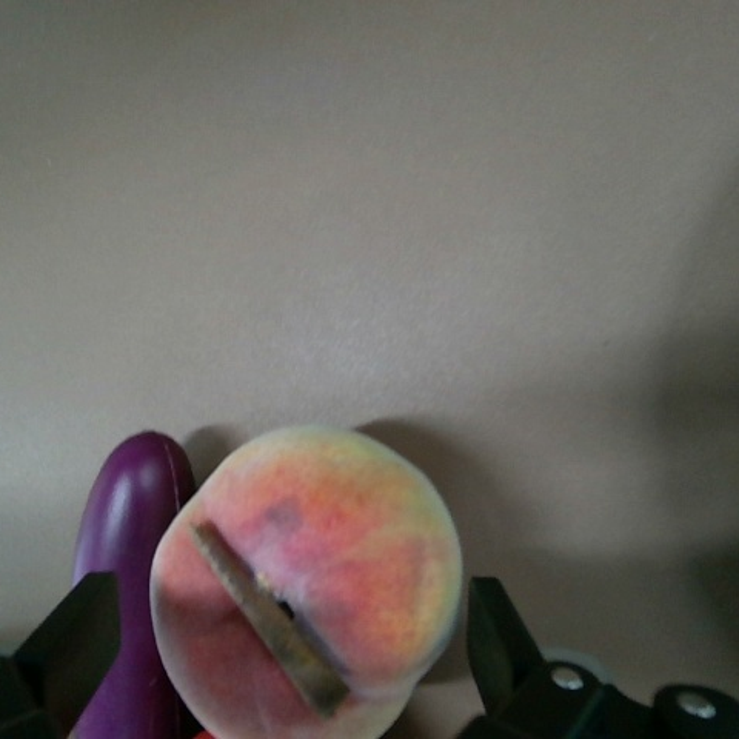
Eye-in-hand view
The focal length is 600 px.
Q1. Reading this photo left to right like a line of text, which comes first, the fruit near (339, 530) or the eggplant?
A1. the eggplant

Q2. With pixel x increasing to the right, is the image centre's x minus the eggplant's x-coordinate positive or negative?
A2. positive

